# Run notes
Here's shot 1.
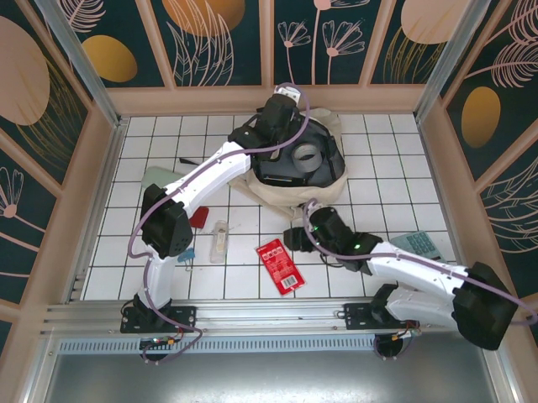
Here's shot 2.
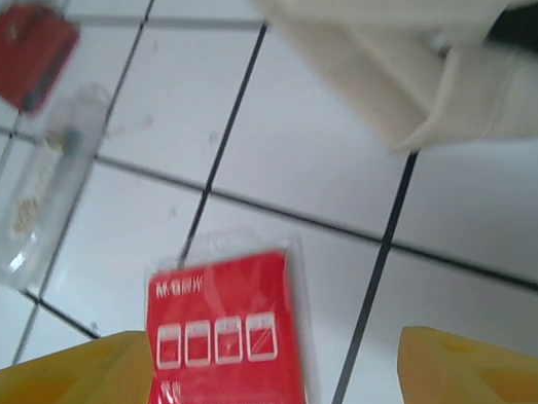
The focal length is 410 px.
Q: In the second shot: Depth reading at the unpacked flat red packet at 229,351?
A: 185 millimeters
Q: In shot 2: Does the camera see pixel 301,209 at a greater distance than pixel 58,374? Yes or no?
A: Yes
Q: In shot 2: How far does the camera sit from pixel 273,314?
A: 183 millimeters
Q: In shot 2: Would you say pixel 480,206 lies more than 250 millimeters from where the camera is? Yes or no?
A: No
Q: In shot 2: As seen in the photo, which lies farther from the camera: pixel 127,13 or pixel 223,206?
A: Pixel 127,13
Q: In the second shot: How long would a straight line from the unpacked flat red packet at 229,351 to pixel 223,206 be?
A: 72 millimeters
